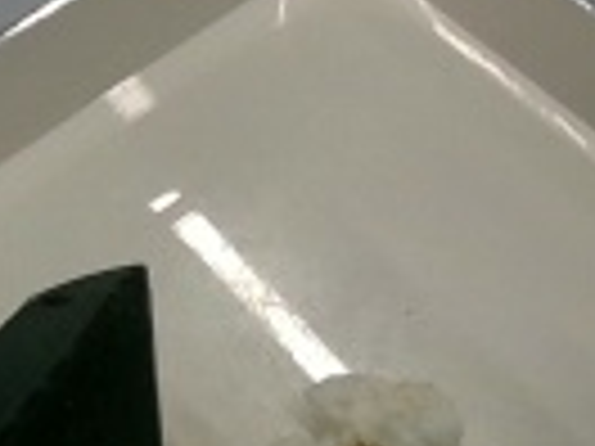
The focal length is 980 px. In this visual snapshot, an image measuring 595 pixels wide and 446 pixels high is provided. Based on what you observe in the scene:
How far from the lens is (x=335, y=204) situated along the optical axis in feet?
0.529

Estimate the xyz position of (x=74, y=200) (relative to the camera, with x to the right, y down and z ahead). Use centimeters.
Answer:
(-3.7, -0.4, 17.0)

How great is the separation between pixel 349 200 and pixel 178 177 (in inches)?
1.17

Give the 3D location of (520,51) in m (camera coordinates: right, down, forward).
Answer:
(0.039, -0.030, 0.168)

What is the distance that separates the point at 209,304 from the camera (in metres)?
0.155

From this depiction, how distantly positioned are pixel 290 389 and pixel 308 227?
0.028 meters

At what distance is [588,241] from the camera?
0.495ft

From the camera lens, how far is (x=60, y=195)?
0.170 metres

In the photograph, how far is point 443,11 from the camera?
0.178 meters

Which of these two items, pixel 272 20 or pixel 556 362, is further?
pixel 272 20

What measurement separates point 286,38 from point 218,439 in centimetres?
7.7

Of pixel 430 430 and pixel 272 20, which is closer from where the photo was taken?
pixel 430 430

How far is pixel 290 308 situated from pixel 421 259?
0.072 feet

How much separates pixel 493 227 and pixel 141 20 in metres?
0.072

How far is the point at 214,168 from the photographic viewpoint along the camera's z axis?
16.9 centimetres

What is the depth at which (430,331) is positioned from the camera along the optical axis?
14.7 centimetres

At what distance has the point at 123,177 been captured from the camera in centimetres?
17.1

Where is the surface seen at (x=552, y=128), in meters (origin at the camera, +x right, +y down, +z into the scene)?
(0.043, -0.016, 0.163)

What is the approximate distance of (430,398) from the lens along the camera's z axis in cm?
13.6

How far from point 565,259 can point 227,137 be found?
0.202ft
